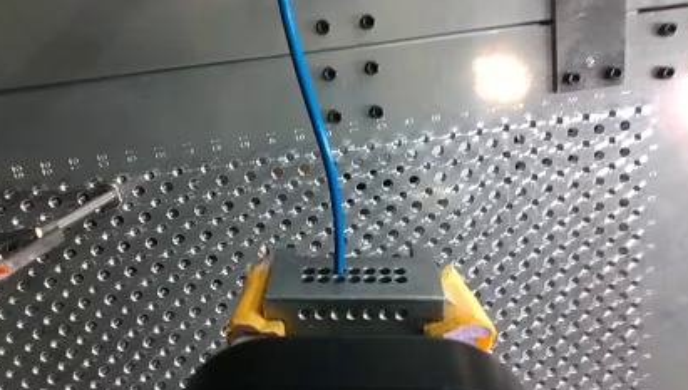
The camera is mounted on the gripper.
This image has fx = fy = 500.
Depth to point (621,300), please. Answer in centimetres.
41.0 cm
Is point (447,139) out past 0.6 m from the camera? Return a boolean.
false
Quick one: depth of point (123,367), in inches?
15.6 in
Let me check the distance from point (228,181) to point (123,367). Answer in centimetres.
17.4 cm
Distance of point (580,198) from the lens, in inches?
15.3 in
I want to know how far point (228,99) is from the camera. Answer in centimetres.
35.6 cm
